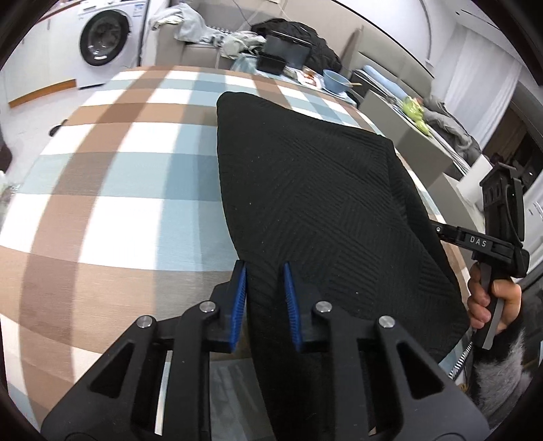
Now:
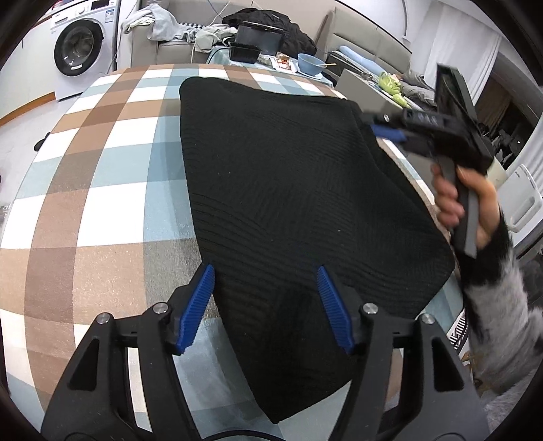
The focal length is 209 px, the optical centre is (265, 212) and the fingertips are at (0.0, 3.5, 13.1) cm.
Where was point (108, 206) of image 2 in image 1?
[117, 221]
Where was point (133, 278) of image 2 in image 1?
[140, 308]
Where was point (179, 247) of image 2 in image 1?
[194, 280]
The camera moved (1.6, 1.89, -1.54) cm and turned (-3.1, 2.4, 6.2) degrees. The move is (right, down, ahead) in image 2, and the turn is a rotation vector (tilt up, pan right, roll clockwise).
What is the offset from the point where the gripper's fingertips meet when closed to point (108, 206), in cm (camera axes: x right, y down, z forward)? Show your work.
Same point in image 1: (117, 221)
Lens distortion: too large to triangulate
Estimated depth ≈ 15.0 cm
Right of the camera ≈ -14.3 cm
Down from the camera ≈ -0.5 cm
From the fingertips = (right, down, depth) - fingertips = (-14.3, -0.5, 15.0) - (0.0, 3.5, 13.1) = (-14.3, -4.0, 1.9) cm
Between the fingers? no
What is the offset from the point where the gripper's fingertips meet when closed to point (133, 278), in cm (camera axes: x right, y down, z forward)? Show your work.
Same point in image 1: (140, 308)
Lens distortion: too large to triangulate
Estimated depth ≈ 12.6 cm
Right of the camera ≈ -9.7 cm
Down from the camera ≈ 4.8 cm
From the fingertips = (right, down, depth) - fingertips = (-9.7, 4.8, 12.6) - (0.0, 3.5, 13.1) = (-9.7, 1.3, -0.5) cm
Between the fingers? no
